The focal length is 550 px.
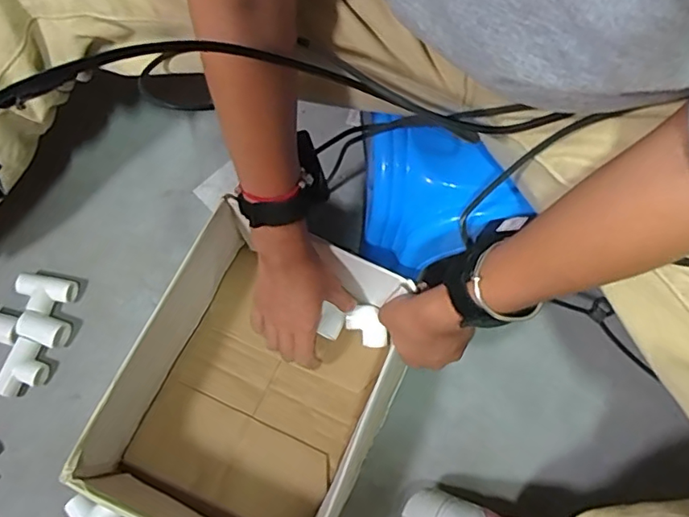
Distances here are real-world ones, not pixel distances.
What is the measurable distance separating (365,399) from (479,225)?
0.743 ft

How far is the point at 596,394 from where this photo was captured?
593 mm

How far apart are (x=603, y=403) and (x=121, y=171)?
61.5cm

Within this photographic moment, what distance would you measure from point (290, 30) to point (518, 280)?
0.717 ft

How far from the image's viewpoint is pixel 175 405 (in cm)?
57.3

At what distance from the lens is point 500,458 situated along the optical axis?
57.5cm

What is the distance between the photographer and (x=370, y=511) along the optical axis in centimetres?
54.8

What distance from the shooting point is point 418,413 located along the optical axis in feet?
1.897

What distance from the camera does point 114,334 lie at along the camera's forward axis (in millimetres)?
610

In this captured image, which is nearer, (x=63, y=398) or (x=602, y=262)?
(x=602, y=262)

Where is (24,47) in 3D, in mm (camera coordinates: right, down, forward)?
(-258, -170, 427)

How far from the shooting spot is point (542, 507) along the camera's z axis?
0.557 m

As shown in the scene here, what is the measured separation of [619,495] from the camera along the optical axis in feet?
1.837

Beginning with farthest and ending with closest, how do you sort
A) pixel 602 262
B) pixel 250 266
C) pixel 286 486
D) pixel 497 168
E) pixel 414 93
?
pixel 250 266
pixel 286 486
pixel 497 168
pixel 414 93
pixel 602 262

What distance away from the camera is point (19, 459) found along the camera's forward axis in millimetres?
560

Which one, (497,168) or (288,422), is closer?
(497,168)

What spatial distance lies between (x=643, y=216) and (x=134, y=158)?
589mm

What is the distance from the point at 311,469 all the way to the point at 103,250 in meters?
0.348

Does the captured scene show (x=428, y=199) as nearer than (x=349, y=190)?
Yes

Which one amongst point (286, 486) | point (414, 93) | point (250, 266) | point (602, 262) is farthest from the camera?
point (250, 266)

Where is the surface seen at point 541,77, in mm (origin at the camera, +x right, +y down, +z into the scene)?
(101, -93, 289)

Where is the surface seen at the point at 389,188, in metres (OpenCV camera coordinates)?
(0.041, -0.065, 0.507)

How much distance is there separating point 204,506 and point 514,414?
13.09 inches
